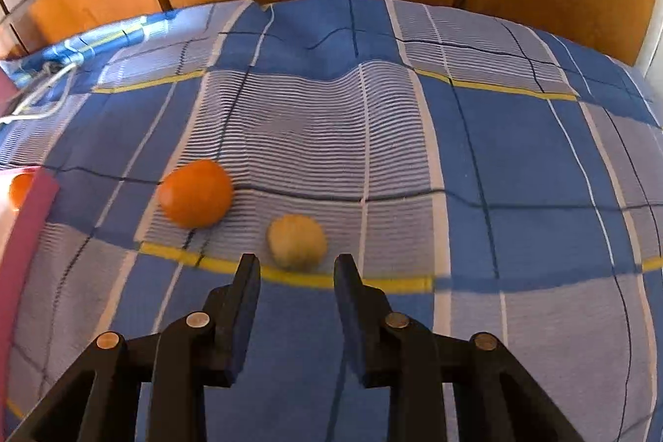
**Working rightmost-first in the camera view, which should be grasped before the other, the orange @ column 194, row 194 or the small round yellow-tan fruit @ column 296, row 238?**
the small round yellow-tan fruit

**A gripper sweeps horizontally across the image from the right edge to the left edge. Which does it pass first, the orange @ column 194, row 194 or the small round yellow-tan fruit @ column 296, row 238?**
the small round yellow-tan fruit

